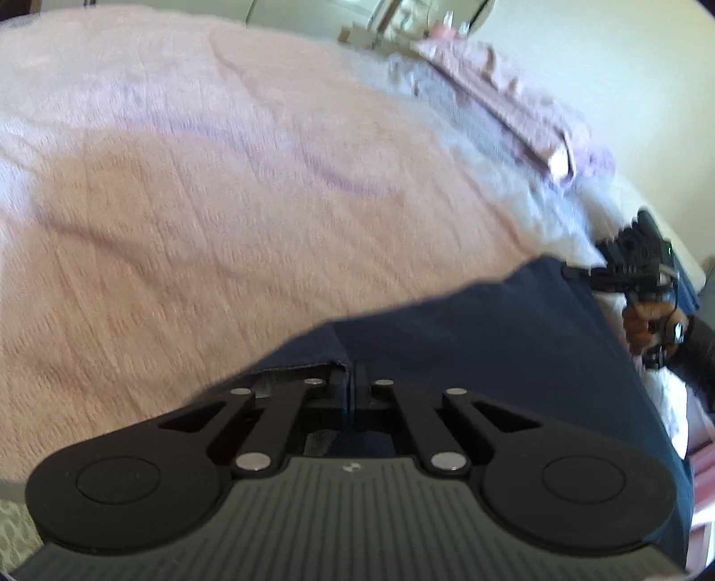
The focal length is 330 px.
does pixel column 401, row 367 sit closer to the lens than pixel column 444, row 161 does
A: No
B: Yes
B: Yes
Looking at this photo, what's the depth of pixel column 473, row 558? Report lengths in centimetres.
3 centimeters.
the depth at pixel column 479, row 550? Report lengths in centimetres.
4 centimeters.
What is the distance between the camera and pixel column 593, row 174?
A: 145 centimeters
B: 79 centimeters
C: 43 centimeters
B: 79 centimeters
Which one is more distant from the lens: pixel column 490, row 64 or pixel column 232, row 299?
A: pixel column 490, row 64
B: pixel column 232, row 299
A: pixel column 490, row 64
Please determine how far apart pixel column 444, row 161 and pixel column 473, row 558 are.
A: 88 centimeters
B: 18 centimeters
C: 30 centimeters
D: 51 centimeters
D: 51 centimeters
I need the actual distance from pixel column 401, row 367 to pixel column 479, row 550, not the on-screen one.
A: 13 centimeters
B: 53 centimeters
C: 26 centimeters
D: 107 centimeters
A: 13 centimeters
